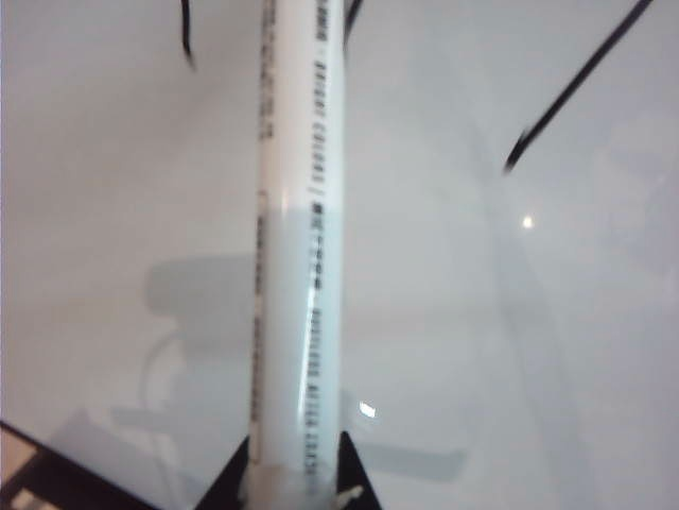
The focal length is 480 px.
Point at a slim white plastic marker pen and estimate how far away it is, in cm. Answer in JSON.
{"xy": [298, 292], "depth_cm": 7.9}
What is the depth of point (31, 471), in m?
0.42
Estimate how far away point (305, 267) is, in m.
0.08
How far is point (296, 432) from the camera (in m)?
0.08
